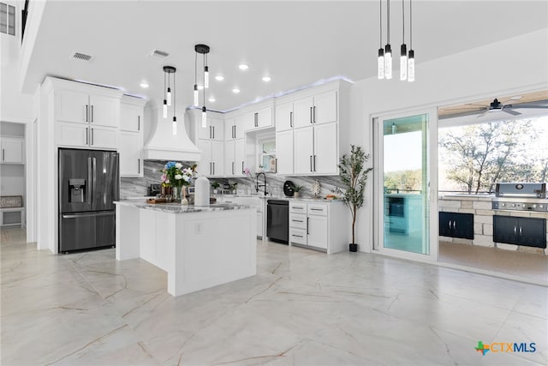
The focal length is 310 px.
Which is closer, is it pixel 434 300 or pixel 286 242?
pixel 434 300

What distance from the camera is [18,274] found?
12.3ft

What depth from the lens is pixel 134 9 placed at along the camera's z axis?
2.93m

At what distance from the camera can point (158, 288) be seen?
130 inches

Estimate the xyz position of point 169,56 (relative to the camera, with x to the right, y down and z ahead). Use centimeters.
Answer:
(-135, -163, 400)

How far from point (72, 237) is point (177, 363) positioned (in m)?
3.91

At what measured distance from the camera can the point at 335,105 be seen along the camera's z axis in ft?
16.6

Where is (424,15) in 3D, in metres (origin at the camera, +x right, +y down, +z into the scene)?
(1.49, -1.66, 3.10)

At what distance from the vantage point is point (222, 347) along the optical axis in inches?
83.3

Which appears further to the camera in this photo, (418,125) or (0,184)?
(0,184)

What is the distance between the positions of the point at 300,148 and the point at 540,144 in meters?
4.65

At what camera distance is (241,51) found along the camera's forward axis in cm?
390

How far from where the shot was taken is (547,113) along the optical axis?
5.59 metres

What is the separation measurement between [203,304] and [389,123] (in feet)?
12.4

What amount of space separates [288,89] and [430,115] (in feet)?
7.76

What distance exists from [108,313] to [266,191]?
4.54 m

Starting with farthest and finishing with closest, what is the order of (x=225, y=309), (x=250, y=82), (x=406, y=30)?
(x=250, y=82) → (x=406, y=30) → (x=225, y=309)

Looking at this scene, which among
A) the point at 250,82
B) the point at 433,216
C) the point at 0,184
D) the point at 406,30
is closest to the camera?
the point at 406,30

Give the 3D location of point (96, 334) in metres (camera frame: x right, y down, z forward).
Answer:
(-1.31, 1.12, 2.30)

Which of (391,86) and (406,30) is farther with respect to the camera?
(391,86)

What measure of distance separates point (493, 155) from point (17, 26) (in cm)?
977

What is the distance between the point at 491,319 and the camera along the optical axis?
101 inches

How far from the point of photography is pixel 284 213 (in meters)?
5.63
